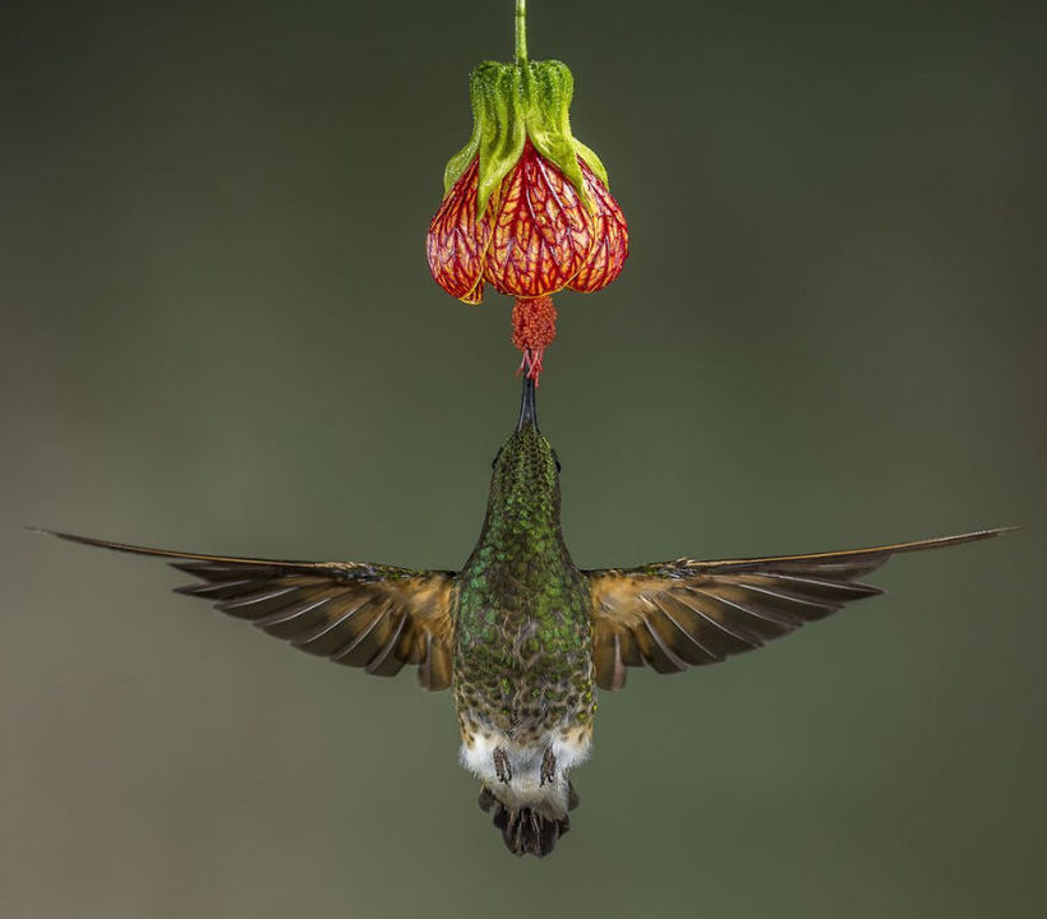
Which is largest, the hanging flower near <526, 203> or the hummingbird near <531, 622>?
The hummingbird

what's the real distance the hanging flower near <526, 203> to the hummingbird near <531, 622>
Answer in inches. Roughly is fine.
3 inches

